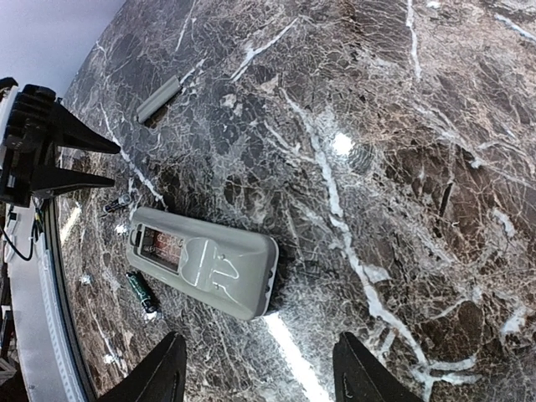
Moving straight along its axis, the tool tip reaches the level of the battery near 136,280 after 10.6 cm.
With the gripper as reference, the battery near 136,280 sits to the left.
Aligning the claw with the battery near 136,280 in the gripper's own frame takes 10.4 cm to the left and 6.7 cm down.
